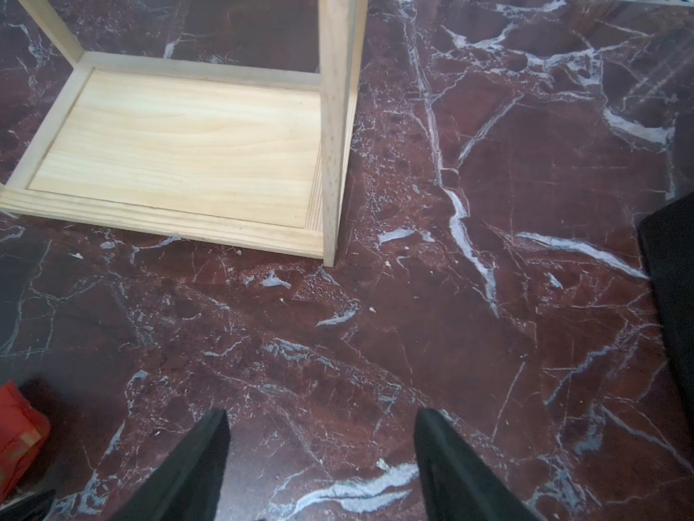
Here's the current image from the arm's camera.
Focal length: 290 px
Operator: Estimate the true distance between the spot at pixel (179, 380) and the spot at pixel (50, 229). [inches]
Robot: The Euclidean distance from the spot at pixel (179, 380) to the spot at pixel (50, 229) measures 7.5 inches.
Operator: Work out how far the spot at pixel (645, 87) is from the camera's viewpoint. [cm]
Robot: The spot at pixel (645, 87) has a depth from the camera of 34.6 centimetres.
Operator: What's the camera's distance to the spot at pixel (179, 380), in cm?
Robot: Relative to the camera, the spot at pixel (179, 380) sits at a depth of 21.6 centimetres.
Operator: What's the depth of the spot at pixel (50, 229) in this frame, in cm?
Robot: The spot at pixel (50, 229) has a depth from the camera of 24.7 centimetres.
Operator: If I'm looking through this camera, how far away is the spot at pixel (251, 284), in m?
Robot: The camera sees the spot at pixel (251, 284) at a depth of 0.245 metres.
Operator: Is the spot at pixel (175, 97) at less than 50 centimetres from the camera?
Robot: Yes.
